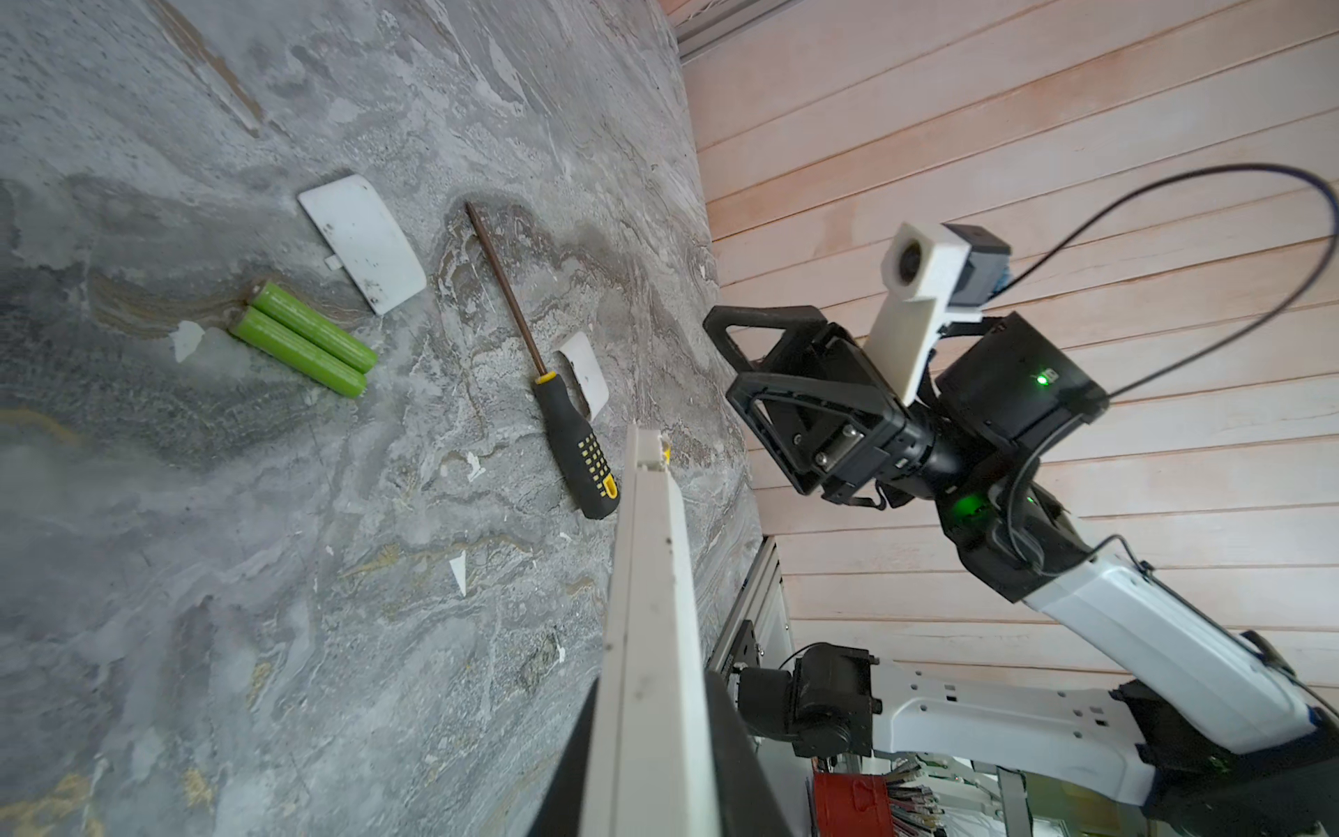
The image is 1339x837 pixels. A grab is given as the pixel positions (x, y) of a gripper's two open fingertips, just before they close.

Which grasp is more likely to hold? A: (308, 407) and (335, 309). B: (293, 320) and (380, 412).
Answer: A

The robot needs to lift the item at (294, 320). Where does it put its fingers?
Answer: [[275, 398], [329, 301]]

